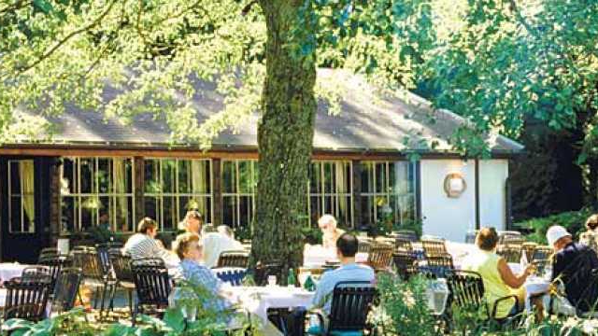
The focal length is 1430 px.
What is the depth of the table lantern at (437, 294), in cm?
828.1
